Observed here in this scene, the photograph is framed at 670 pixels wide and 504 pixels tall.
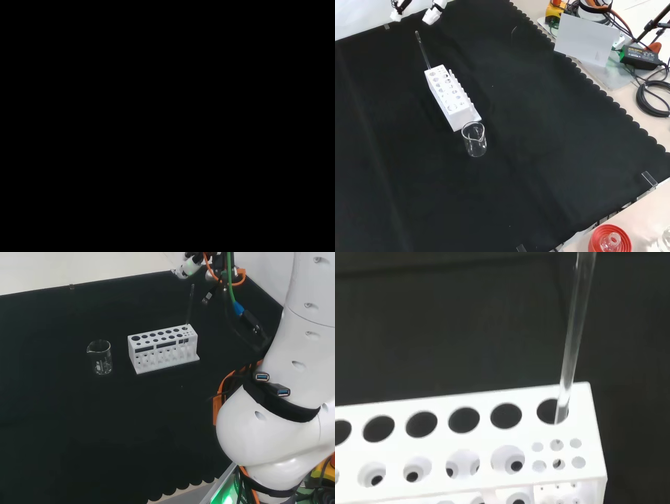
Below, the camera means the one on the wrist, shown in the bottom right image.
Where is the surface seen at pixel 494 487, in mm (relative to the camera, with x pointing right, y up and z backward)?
(-5, -67, -281)

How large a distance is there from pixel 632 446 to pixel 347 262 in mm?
389

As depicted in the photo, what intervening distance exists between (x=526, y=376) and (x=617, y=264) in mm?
182

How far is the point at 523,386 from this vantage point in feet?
1.392

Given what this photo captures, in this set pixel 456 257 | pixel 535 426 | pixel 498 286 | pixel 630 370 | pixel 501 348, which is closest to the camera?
pixel 535 426

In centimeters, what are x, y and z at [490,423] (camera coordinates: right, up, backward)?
(-0.8, -3.0, -30.6)

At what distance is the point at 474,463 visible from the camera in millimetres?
381

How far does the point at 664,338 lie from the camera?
1.443ft

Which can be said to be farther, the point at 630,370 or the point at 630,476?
the point at 630,370

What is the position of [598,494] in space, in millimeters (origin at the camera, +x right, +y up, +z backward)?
(64, -77, -303)

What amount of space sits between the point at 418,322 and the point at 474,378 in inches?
3.87

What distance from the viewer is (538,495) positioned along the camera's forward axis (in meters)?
0.348

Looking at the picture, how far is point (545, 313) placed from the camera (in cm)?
47.5

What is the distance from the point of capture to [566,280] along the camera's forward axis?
19.71 inches

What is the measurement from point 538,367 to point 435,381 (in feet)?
0.321

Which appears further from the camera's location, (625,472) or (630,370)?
(630,370)

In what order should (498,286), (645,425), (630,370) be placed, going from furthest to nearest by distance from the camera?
(498,286), (630,370), (645,425)

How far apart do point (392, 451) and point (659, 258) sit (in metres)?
0.369

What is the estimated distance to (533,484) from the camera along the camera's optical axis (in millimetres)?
279

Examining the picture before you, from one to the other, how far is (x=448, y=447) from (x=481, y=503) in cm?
8.4

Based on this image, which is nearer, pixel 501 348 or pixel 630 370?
pixel 630 370

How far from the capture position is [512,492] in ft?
1.190

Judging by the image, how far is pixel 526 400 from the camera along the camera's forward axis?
0.313 m
